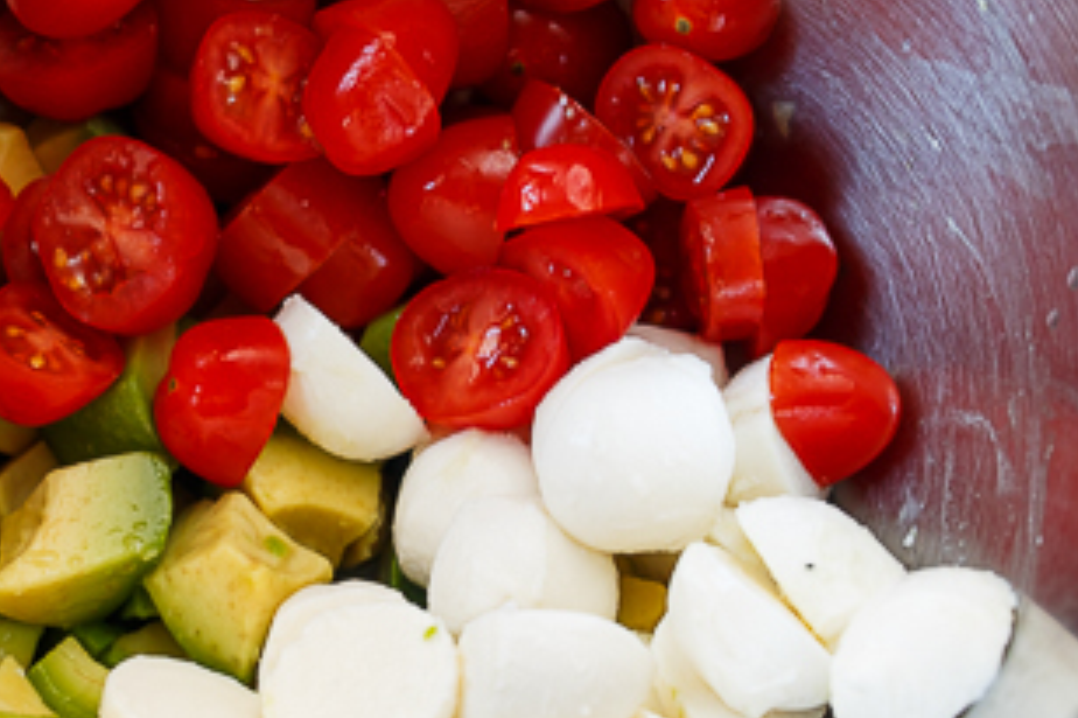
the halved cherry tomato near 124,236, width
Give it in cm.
2.5 centimetres.
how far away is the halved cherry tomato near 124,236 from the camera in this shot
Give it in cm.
27.6 centimetres.
